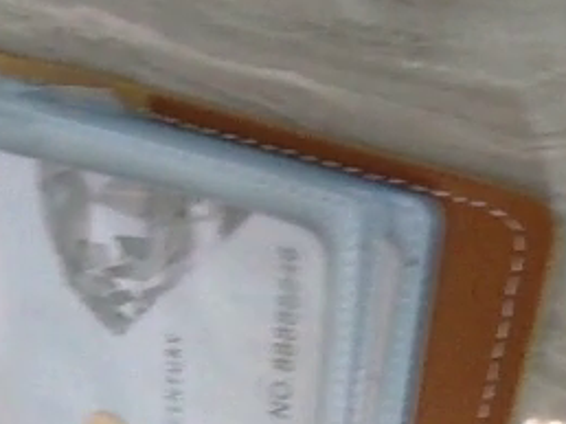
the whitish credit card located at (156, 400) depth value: 0.123 meters.
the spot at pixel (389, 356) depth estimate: 0.107 meters.
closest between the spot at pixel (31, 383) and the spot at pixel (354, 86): The spot at pixel (354, 86).
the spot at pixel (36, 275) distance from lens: 0.128 meters.
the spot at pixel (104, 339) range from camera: 0.125 meters.
